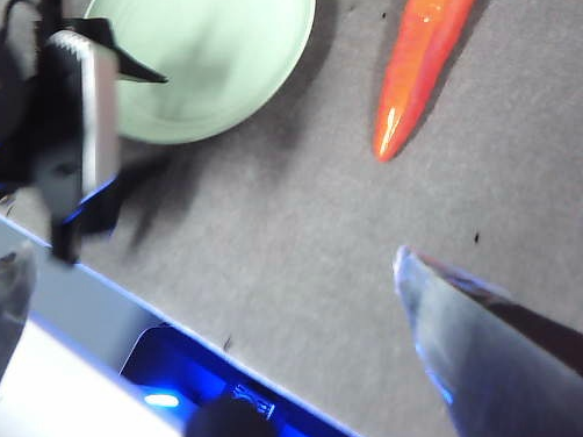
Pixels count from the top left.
Cam-frame TCP up/down to face the green plate located at (209, 4):
Up
forward fingertip travel left to the green plate located at (209, 4):
13.3 in
